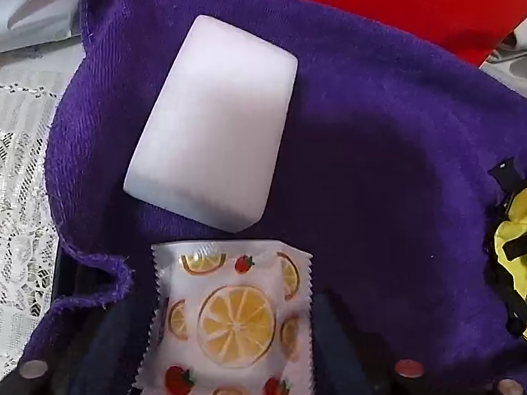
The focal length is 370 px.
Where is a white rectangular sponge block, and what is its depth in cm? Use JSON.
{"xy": [212, 120], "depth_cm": 13.0}
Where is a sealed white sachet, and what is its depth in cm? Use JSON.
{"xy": [233, 328], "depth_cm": 13.0}
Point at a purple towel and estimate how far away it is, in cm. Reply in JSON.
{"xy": [377, 157], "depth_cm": 18.4}
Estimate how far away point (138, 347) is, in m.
0.122
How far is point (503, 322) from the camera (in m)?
0.166
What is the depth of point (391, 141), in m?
0.190
